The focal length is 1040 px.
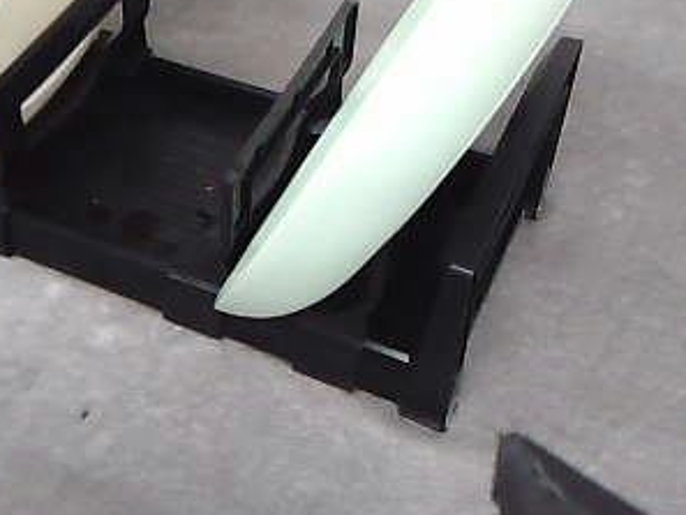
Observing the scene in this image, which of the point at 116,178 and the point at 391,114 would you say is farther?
the point at 116,178

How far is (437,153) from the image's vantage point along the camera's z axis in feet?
0.81

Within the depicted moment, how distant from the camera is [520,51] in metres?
0.25

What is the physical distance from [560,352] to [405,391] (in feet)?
0.21

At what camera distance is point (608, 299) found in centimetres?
39.0

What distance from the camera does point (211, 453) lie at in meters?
0.34

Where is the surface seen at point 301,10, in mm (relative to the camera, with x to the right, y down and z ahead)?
(-20, -119, 498)

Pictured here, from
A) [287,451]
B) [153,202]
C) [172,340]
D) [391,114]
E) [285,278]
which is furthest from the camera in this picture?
[153,202]

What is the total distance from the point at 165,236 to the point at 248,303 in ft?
0.37

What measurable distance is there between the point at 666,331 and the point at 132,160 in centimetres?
21.0

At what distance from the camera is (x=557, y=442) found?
1.148 feet

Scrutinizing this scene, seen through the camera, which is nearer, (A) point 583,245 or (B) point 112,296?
(B) point 112,296

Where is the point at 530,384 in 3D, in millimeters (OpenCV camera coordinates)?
(62, 43, 364)

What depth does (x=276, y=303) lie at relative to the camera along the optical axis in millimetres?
285

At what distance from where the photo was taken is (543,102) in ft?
1.13

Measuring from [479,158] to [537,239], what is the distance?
0.130 feet

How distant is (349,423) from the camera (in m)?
0.35

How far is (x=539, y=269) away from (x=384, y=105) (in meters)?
0.18

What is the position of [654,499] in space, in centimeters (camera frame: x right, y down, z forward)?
(9.4, 7.4, 33.9)

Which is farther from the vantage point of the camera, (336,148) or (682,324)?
(682,324)

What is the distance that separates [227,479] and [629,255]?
0.17 m

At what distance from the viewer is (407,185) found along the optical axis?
0.25 metres

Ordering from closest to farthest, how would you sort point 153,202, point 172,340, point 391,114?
point 391,114 < point 172,340 < point 153,202
